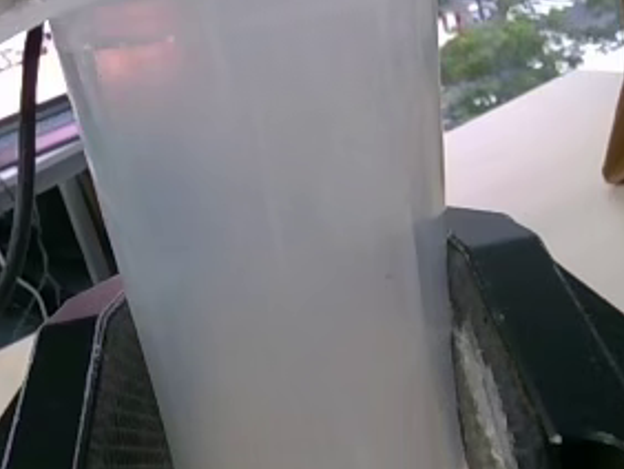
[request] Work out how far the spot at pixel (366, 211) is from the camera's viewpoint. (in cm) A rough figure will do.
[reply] About 8 cm
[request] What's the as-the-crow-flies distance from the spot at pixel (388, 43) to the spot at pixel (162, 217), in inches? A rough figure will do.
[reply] About 1 in
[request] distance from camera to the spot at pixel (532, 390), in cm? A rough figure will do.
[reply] About 7 cm
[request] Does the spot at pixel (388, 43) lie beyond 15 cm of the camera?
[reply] No
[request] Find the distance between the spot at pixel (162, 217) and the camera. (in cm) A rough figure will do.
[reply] About 8 cm
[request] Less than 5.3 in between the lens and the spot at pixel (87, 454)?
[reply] Yes
